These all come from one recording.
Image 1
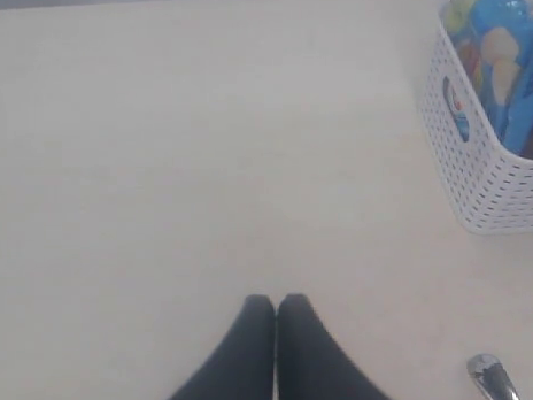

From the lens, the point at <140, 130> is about 48.5 centimetres away.
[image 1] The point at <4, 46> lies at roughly 54.9 centimetres from the camera.
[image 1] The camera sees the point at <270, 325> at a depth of 9.9 centimetres.
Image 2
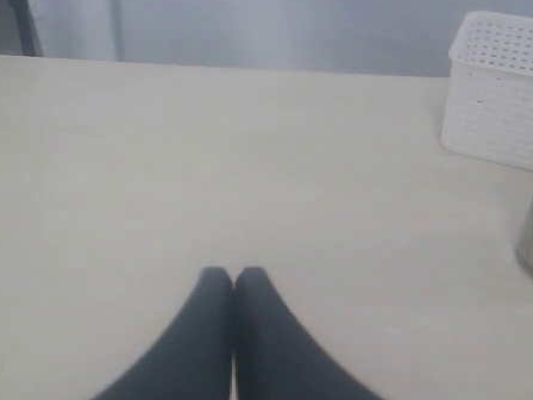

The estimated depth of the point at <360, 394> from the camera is 7.1 centimetres.
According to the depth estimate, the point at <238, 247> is 43.6 centimetres from the camera.
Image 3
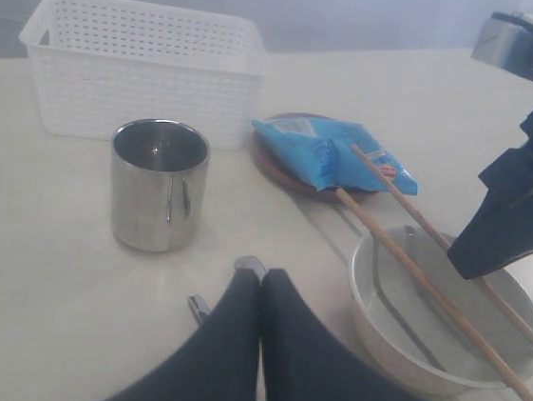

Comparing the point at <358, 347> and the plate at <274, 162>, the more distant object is the plate at <274, 162>.
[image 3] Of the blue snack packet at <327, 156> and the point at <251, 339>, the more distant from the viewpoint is the blue snack packet at <327, 156>.
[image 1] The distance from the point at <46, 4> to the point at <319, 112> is 45.4 centimetres.
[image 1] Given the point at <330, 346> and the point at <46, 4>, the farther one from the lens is the point at <46, 4>.
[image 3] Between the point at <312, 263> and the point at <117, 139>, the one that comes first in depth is the point at <117, 139>.
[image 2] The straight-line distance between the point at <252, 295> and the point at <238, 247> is 33.7 centimetres.
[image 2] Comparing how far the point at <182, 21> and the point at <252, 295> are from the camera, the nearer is the point at <252, 295>.
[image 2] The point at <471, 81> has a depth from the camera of 51.8 centimetres.
